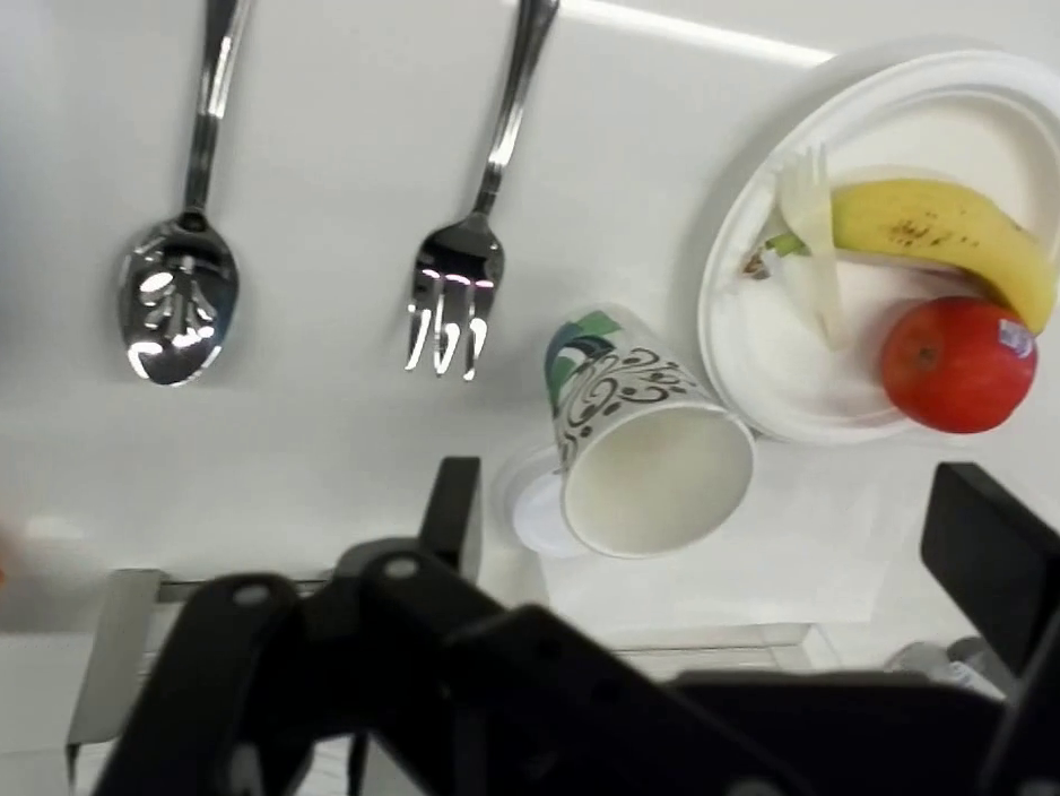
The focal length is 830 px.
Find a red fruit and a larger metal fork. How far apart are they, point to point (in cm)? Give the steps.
Red fruit: pixel (958, 368), depth ~ 44.9 cm
Larger metal fork: pixel (462, 256), depth ~ 39.5 cm
Difference in the image plane ~ 26.8 cm
Depth difference = 44.9 - 39.5 = 5.4 cm
Distance = sqrt(difference in the image plane**2 + depth difference**2) = sqrt(26.8**2 + 5.4**2) = 27.3 cm
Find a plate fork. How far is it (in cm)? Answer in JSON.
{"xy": [819, 265], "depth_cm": 42.9}
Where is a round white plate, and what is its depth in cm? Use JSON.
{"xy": [980, 119], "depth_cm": 41.5}
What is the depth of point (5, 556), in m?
0.440
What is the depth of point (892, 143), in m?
0.415
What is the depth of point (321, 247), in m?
0.384
